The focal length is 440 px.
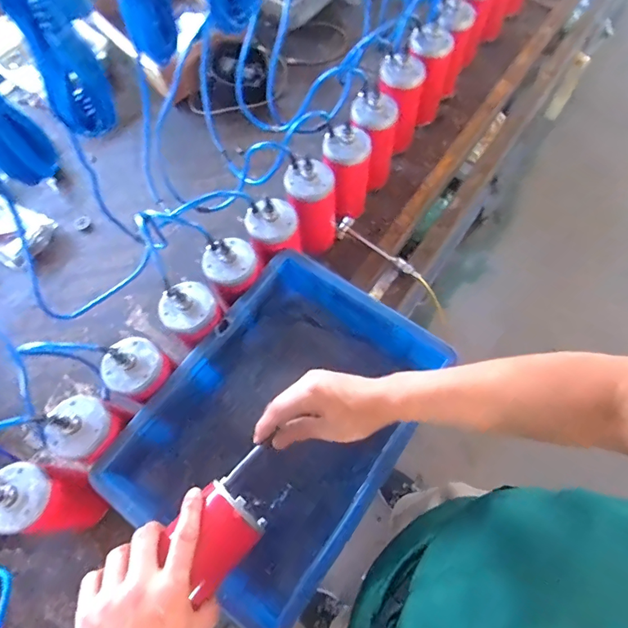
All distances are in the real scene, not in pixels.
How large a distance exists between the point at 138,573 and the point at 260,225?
0.437 meters

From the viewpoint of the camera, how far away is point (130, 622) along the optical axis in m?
0.355

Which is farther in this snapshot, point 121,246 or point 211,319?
point 121,246

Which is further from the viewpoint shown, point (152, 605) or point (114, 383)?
point (114, 383)

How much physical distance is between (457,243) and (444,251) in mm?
59

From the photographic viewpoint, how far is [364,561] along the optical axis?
123.8 cm

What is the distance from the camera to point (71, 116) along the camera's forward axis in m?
0.494

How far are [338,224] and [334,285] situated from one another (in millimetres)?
227

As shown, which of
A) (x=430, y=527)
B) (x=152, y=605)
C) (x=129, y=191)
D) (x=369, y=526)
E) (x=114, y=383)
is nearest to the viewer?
(x=152, y=605)

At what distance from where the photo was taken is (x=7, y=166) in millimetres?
443

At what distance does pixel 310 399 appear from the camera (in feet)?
1.513

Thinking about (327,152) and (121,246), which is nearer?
(327,152)

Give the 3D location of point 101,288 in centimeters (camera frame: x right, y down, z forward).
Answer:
(-38.3, -4.6, 79.3)

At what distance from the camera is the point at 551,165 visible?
1358 millimetres

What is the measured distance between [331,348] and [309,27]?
0.793 m

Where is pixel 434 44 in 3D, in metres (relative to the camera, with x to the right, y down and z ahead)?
(0.212, -0.473, 0.762)

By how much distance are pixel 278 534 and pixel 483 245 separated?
5.089ft

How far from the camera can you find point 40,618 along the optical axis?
59.2cm

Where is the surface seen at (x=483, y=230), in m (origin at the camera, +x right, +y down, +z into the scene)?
(0.682, -0.338, 1.750)

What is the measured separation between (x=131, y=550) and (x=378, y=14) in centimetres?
111.1

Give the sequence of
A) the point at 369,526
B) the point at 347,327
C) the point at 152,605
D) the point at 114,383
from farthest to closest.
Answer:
the point at 369,526 → the point at 347,327 → the point at 114,383 → the point at 152,605

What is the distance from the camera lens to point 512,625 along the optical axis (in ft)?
0.906

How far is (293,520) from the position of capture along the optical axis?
1.824 feet
